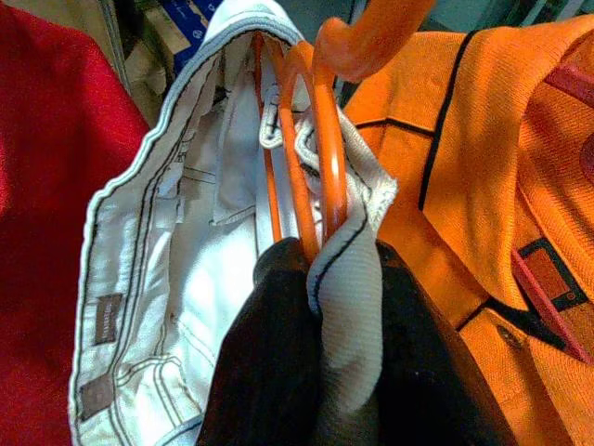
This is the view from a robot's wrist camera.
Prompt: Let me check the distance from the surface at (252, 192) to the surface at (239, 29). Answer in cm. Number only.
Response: 7.3

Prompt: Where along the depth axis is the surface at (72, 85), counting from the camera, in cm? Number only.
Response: 25.7

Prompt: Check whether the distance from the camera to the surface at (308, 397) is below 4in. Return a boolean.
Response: True

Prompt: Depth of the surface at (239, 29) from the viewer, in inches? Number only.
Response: 3.7

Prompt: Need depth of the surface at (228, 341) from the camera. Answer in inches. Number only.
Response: 2.5

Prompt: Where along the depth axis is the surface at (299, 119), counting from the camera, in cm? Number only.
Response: 10.2

